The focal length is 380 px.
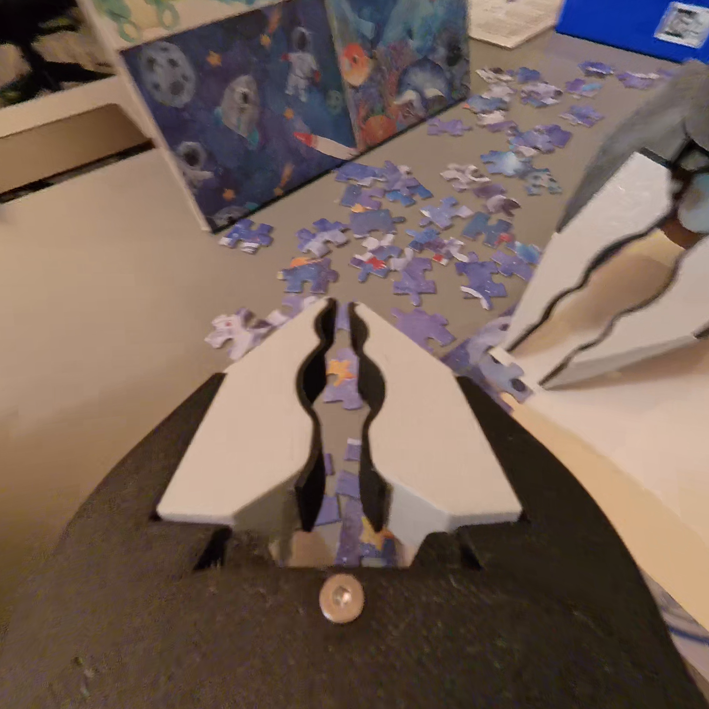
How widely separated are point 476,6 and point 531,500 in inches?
26.89

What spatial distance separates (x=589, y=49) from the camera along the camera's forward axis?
1.399ft

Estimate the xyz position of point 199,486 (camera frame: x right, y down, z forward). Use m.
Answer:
(-0.028, 0.024, 0.069)

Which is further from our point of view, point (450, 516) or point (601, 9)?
point (601, 9)

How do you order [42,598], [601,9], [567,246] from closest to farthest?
[42,598] < [567,246] < [601,9]

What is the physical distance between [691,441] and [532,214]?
17.6 cm

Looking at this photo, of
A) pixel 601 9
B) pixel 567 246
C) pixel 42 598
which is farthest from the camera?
pixel 601 9

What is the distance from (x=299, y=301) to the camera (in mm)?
239

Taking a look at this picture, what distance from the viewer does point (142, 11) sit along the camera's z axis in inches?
7.73

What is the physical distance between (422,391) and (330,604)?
0.168 ft

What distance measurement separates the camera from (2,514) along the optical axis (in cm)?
17.5

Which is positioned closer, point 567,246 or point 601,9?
point 567,246

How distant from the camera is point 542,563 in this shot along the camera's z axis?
59 mm

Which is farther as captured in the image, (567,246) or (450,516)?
(567,246)

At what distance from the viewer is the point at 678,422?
0.634ft

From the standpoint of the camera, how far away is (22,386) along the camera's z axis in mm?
209

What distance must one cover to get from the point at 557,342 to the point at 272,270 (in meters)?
0.184

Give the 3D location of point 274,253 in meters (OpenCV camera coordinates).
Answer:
(-0.057, -0.072, 0.262)

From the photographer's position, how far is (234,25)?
0.226m

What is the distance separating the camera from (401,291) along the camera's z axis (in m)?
0.241

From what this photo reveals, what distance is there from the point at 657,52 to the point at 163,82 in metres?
0.515

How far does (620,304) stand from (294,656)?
26.2 centimetres

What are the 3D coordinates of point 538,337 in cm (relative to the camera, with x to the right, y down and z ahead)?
(10.7, -1.1, 22.1)
